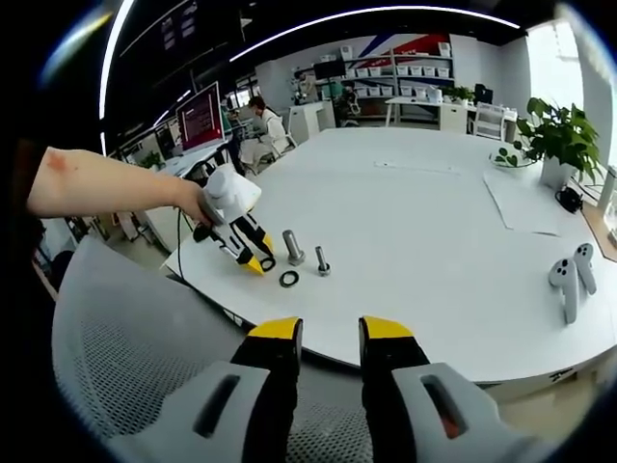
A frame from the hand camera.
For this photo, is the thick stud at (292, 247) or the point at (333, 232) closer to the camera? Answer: The thick stud at (292, 247).
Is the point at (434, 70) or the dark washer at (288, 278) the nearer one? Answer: The dark washer at (288, 278).
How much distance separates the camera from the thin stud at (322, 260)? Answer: Approx. 0.326 m.
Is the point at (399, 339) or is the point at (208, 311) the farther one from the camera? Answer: The point at (208, 311).
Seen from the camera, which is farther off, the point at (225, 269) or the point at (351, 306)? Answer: The point at (225, 269).
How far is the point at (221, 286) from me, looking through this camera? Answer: Approx. 0.359 m.
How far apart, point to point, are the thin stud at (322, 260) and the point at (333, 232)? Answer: Approx. 0.109 m.
